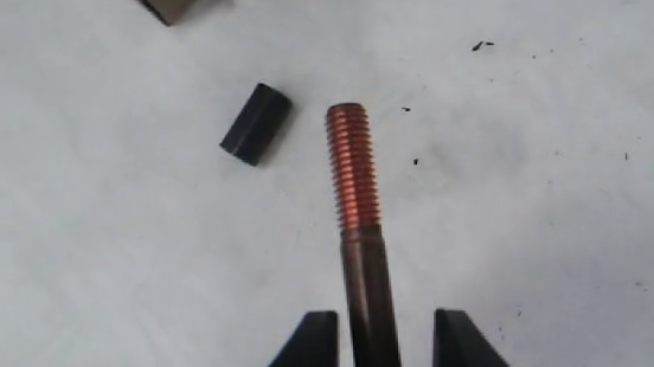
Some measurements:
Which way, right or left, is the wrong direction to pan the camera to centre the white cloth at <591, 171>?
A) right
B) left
B)

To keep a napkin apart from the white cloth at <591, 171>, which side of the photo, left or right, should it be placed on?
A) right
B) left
B)

